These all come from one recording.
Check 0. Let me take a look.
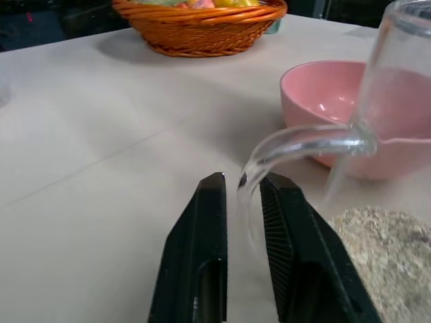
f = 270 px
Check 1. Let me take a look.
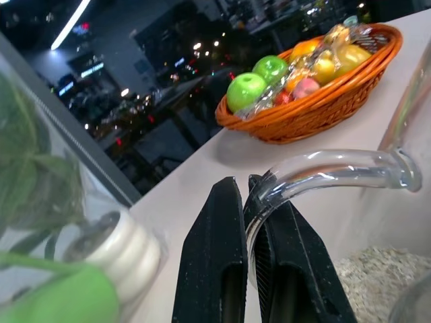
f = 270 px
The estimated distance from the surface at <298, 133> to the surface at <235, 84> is 135mm.
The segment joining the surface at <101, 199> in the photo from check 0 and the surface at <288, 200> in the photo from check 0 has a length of 143mm.
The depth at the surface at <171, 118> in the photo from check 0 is 265mm.
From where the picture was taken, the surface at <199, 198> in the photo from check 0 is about 74mm away.
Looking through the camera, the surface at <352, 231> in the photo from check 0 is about 143mm away.
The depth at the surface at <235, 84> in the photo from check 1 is 425mm.
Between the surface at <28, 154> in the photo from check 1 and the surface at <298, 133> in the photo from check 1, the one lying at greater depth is the surface at <298, 133> in the photo from check 1.
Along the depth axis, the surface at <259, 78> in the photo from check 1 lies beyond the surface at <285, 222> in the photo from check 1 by 358mm.
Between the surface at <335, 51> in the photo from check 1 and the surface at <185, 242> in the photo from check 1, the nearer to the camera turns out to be the surface at <185, 242> in the photo from check 1.
